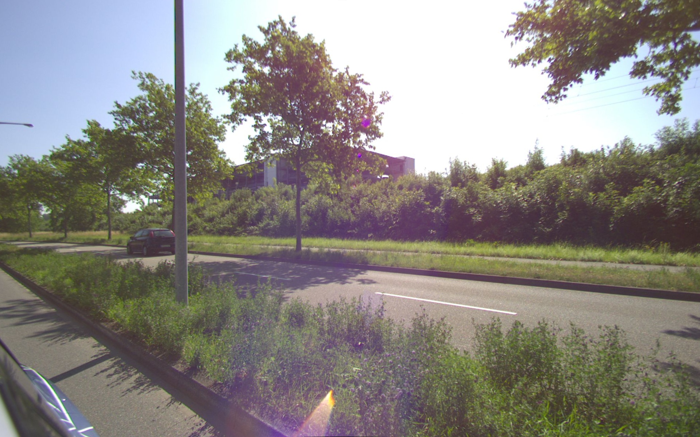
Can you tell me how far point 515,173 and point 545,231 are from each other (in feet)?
25.4

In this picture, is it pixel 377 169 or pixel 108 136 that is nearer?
pixel 377 169

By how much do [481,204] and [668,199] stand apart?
944cm

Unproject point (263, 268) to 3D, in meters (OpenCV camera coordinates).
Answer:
(-2.86, 1.78, 12.87)

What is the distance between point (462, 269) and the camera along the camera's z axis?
33.1 feet

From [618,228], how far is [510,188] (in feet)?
19.2

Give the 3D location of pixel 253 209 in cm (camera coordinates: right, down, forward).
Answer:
(-1118, -96, 4481)

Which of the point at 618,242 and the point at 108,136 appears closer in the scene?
the point at 618,242

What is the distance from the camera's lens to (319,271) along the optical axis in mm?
11872

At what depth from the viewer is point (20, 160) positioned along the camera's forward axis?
5713cm

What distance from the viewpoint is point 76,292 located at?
23.3 ft

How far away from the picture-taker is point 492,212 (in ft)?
72.6

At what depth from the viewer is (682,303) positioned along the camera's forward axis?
21.2 ft

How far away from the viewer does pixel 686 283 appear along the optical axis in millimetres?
7022

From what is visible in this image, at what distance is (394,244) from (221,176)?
13272 millimetres

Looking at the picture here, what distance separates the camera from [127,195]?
37.7m

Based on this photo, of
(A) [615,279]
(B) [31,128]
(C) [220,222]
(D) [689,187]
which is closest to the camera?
(A) [615,279]

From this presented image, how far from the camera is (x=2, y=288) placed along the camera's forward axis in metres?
9.40

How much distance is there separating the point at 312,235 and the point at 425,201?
10224 mm

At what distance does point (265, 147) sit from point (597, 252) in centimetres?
1560

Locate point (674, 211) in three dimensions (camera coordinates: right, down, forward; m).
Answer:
(14.33, -0.25, 15.78)

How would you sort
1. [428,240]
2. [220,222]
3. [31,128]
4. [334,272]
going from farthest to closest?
[220,222], [31,128], [428,240], [334,272]

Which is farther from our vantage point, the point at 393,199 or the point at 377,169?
the point at 393,199
